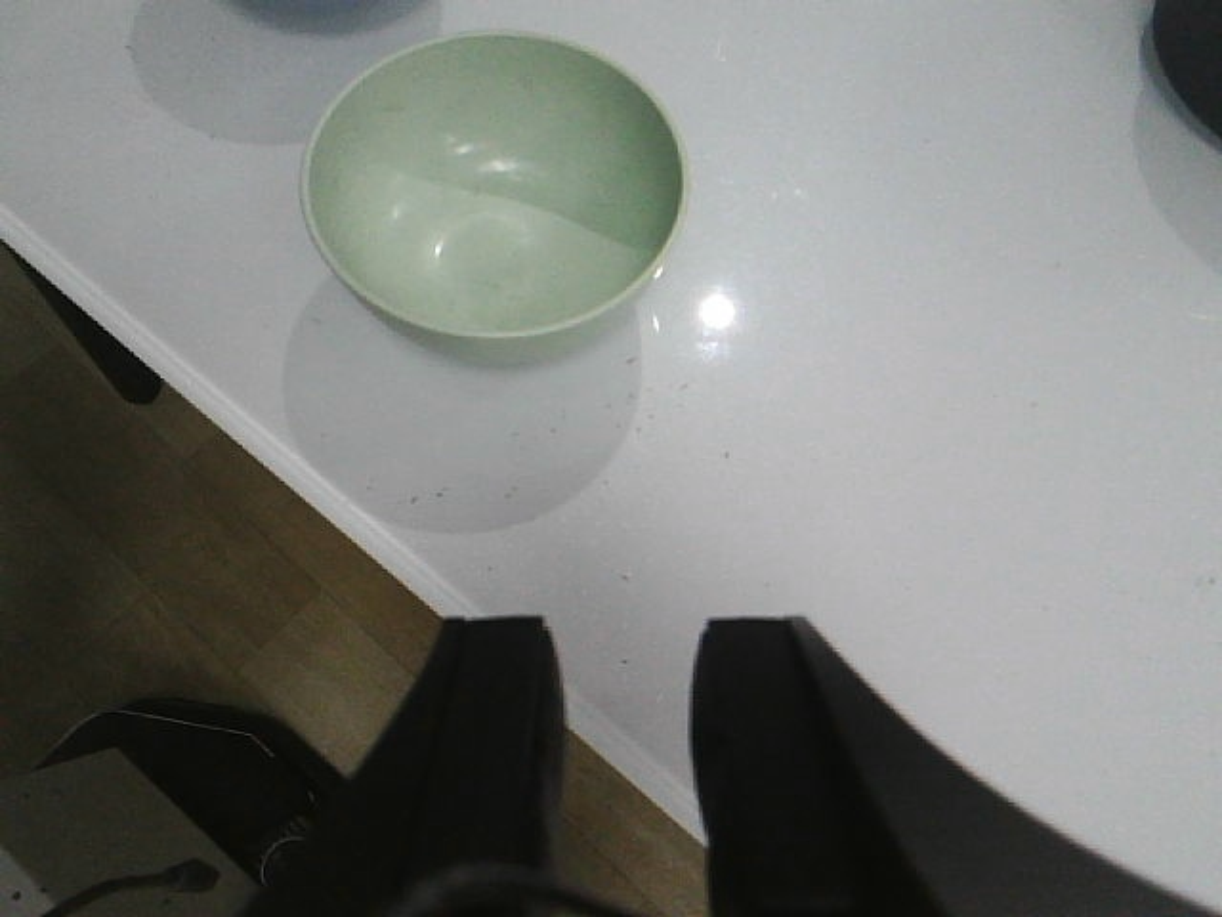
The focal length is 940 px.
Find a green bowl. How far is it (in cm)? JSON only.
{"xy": [493, 182], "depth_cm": 37.7}
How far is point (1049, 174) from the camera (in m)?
0.421
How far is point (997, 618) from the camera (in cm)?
33.4
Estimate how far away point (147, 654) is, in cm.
102.5
